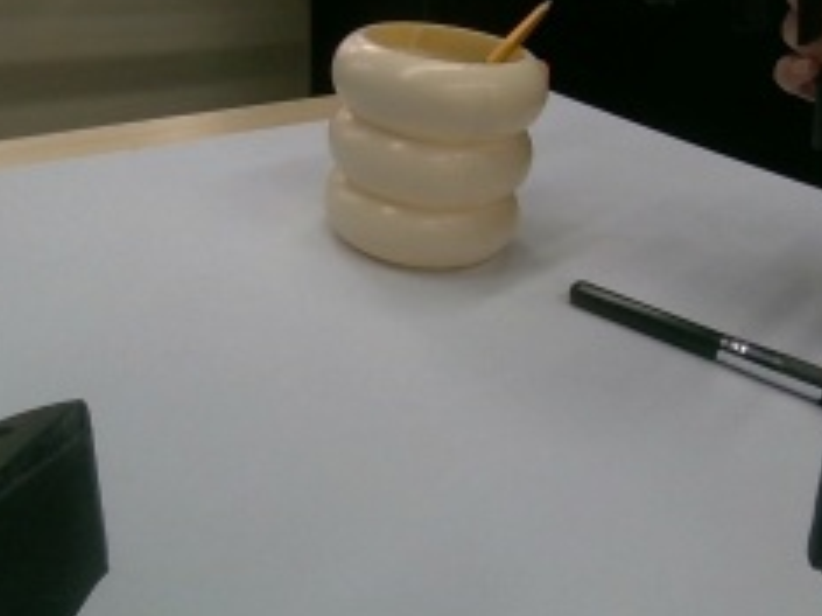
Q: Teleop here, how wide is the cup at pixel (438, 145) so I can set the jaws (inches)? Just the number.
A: 3.8
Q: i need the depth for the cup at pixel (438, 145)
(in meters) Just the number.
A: 0.343
